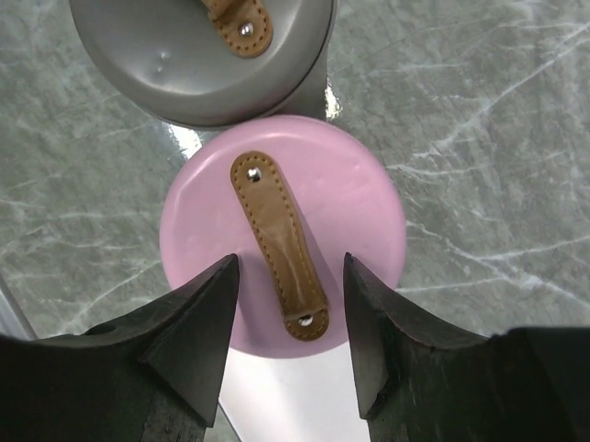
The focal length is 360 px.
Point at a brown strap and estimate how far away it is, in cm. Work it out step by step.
Position in the image: (256, 180)
Opposite edges: (248, 153), (316, 337)
Size in pixels = √((316 - 248)² + (337 - 153)²) = 196 px
True size ≈ 8.1 cm
Distance = focal length × true size / size in pixels = 360 × 8.1 / 196 = 14.9 cm
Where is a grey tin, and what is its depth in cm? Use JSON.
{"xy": [159, 50], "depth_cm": 13.8}
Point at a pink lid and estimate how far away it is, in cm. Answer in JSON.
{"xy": [345, 193], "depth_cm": 14.6}
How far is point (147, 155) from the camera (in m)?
0.311
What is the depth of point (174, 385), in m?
0.078
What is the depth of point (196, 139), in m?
0.306
